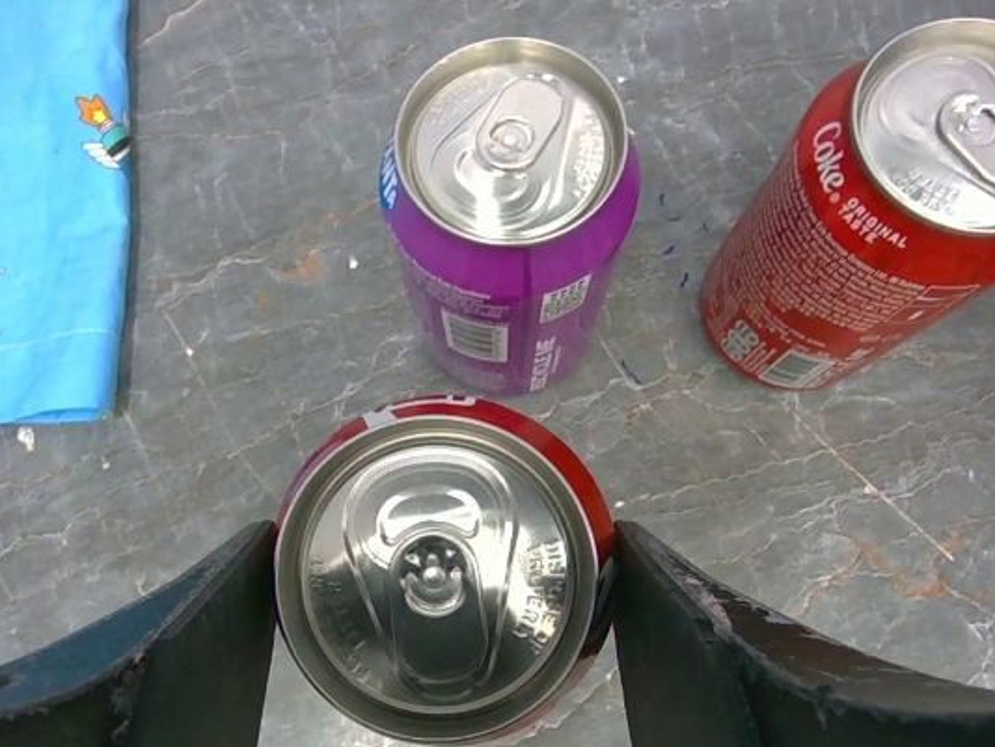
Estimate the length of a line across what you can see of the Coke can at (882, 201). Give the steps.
Actual span ≈ 6.2 cm
Edges: (818, 95), (949, 310)
Span in pixels = sqrt((949 - 818)^2 + (310 - 95)^2) = 252 px
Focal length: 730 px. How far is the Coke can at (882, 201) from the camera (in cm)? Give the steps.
Distance = focal length * actual span / span in pixels = 730 * 6.2 / 252 = 18.0 cm
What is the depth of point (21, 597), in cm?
26.7
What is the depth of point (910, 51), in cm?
16.6
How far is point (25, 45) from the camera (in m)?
0.300
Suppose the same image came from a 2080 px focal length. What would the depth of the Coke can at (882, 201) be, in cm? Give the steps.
Distance = focal length * actual span / span in pixels = 2080 * 6.2 / 252 = 51.2 cm
